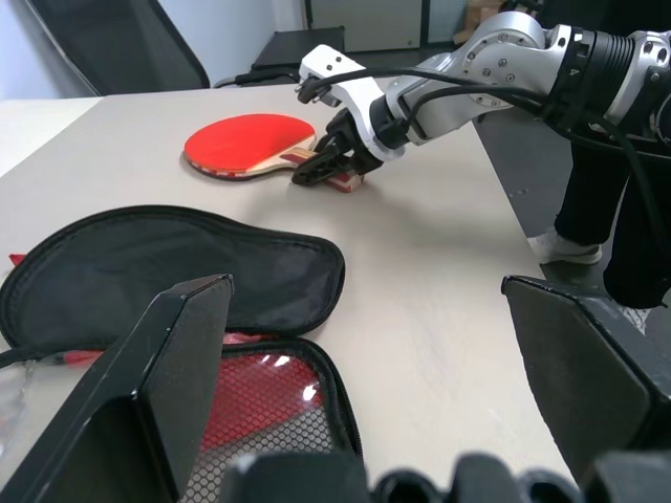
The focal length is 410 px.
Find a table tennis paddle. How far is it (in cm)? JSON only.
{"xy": [243, 147], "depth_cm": 48.8}
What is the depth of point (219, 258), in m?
0.337
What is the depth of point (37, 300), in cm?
30.9
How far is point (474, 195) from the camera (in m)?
0.386
